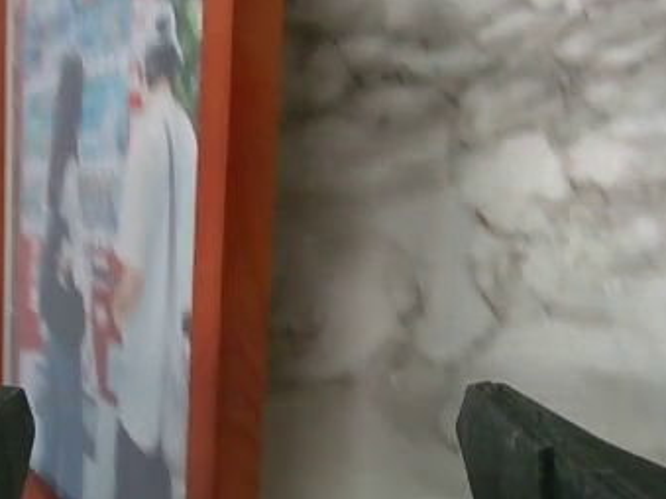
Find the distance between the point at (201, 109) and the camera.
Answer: Roughly 26.2cm.
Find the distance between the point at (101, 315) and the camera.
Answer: Roughly 38.1cm.
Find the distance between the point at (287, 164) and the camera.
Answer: Roughly 37.7cm.
